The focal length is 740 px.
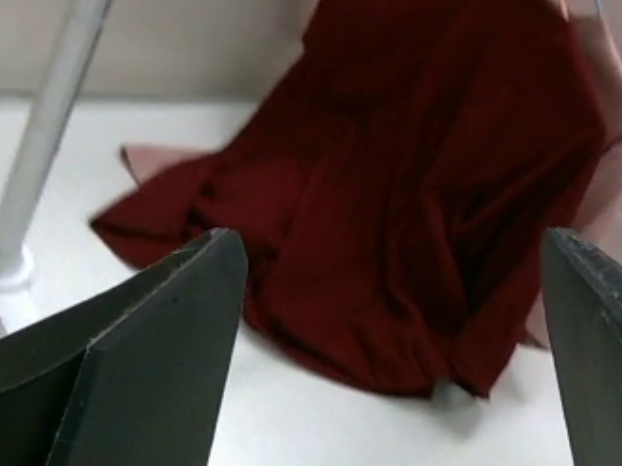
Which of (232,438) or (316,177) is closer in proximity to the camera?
(232,438)

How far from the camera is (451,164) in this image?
0.71 meters

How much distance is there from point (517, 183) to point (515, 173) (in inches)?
0.46

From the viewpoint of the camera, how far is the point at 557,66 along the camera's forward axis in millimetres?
651

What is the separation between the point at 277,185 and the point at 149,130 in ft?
0.55

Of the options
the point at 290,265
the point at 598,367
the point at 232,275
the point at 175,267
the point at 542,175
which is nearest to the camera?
the point at 598,367

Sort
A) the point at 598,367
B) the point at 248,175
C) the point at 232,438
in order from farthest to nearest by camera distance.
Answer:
the point at 248,175, the point at 232,438, the point at 598,367

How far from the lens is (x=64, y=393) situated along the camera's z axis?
82mm

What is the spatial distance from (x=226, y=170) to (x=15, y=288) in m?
0.25

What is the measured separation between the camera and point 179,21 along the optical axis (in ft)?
2.82

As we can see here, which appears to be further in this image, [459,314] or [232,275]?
[459,314]

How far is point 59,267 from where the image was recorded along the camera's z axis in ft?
2.15

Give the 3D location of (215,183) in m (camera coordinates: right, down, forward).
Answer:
(-0.093, -0.050, 0.745)

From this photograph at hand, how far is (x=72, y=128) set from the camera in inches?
31.01

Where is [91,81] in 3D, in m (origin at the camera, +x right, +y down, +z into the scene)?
(-0.245, -0.171, 0.854)

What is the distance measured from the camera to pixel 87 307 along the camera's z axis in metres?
0.10

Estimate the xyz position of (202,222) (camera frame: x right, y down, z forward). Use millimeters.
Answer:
(-101, -11, 723)

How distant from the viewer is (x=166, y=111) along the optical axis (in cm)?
87.9

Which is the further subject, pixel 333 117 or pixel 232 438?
pixel 333 117

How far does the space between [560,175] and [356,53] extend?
28.2 centimetres

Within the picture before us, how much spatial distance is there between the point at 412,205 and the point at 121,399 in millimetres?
664

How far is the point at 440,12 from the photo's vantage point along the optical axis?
74.8 centimetres

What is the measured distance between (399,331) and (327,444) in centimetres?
13.1
